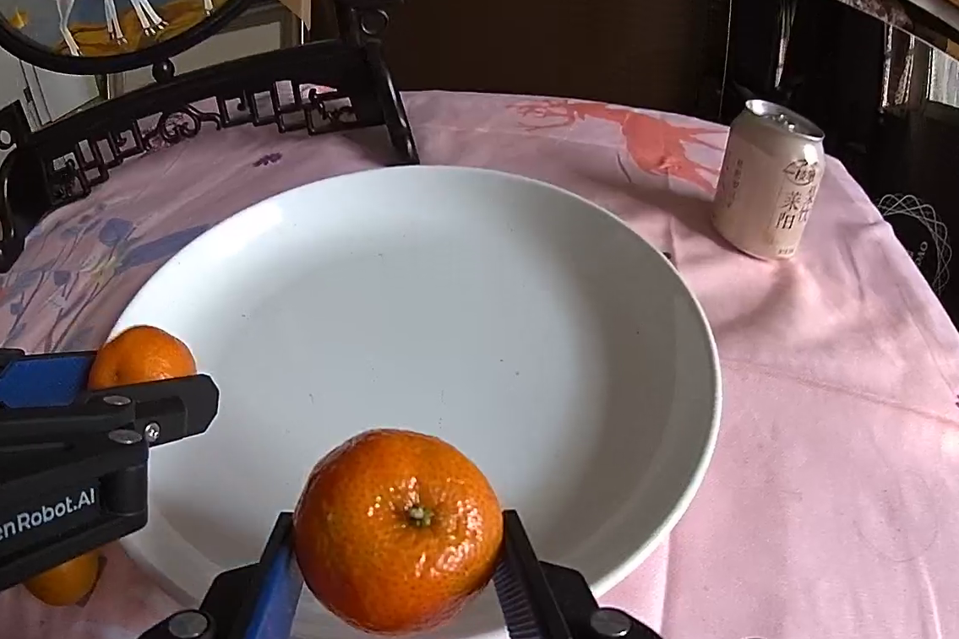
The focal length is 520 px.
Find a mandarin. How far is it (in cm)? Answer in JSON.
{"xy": [397, 530], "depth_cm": 9.6}
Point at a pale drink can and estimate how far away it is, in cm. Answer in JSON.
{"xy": [772, 160], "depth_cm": 21.3}
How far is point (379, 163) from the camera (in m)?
0.364
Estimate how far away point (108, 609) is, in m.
0.161
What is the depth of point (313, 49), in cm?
34.4
